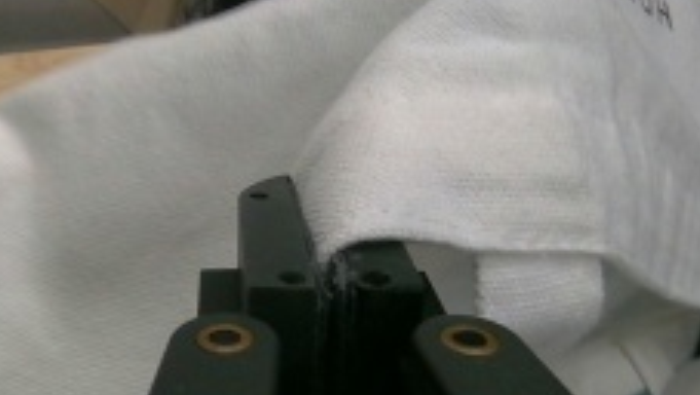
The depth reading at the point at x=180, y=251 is 16.1 cm.
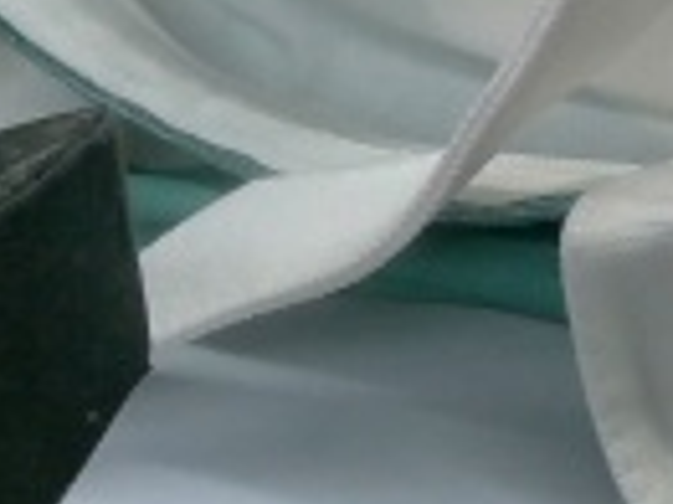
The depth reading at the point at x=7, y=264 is 8.0 cm.
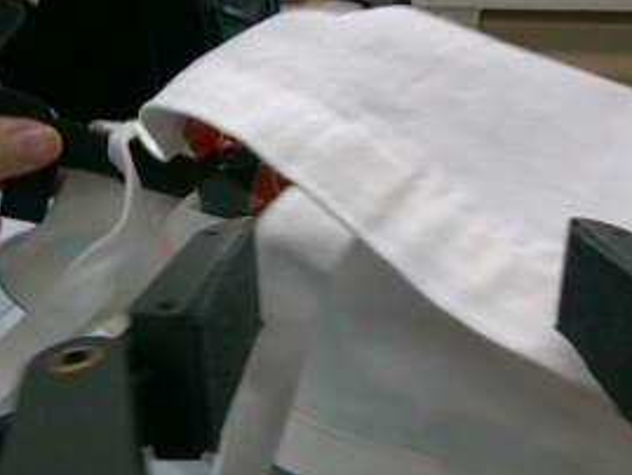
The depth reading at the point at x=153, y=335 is 7.2 cm.
